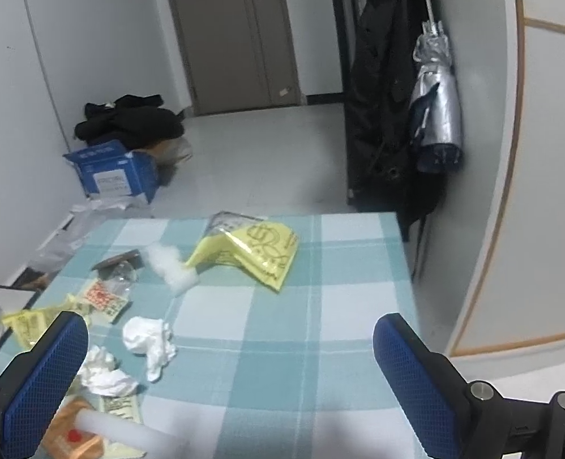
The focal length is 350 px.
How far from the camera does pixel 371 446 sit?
8.41 inches

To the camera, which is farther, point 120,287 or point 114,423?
point 120,287

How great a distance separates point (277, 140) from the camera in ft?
6.230

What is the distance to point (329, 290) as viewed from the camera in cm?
35.3

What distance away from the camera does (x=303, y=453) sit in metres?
0.217

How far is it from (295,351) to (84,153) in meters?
1.279

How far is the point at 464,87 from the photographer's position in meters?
0.422

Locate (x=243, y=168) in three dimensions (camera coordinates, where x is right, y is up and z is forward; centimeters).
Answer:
(-18.2, 28.7, 163.6)

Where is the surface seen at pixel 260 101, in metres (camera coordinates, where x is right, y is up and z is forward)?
(-0.151, 0.954, 2.490)

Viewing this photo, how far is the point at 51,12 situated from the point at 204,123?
4.637 feet

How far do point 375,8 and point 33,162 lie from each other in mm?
1229

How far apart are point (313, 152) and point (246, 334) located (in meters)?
1.480

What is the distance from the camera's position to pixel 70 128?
1.250 metres

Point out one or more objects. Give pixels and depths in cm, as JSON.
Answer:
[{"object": "orange sachet", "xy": [72, 442], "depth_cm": 21.5}, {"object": "teal checked table", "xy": [336, 275], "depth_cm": 36.8}, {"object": "white foam stick", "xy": [132, 436], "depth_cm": 22.2}]

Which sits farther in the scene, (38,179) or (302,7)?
(302,7)

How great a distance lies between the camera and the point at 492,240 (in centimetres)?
42.3

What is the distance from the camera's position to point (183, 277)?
14.39 inches

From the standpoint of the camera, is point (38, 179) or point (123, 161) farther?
point (123, 161)
